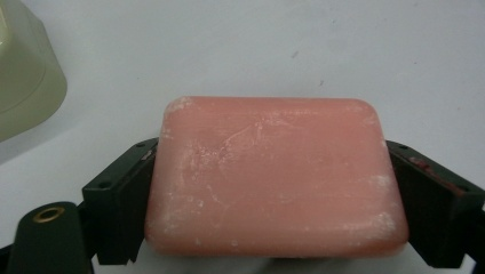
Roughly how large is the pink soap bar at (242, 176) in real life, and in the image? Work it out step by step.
Real span ≈ 6.6 cm
Edge pixels: (153, 175), (395, 178)
Span in the image = √((395 - 153)² + (178 - 175)²) = 242 px
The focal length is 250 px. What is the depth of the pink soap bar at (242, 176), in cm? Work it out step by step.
Distance from the camera = focal length · real span / span in the image = 250 · 6.6 / 242 = 6.8 cm
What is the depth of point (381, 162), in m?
0.07
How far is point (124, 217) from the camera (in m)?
0.06
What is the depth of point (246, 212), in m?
0.06
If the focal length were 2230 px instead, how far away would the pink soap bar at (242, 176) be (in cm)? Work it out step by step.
Distance from the camera = focal length · real span / span in the image = 2230 · 6.6 / 242 = 60.8 cm
